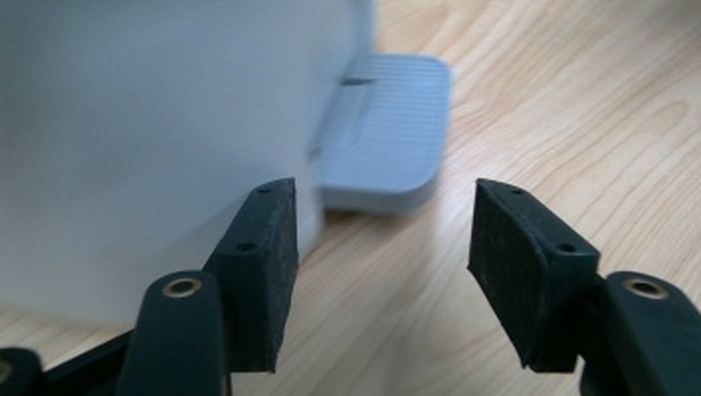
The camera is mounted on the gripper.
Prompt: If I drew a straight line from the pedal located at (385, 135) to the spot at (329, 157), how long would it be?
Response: 20 millimetres.

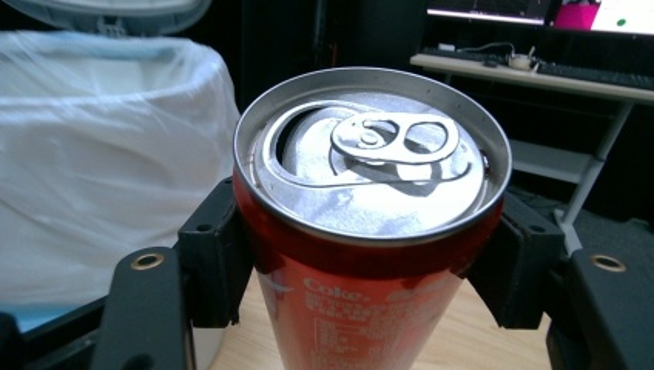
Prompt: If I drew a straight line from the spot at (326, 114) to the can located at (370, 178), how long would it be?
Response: 26 millimetres.

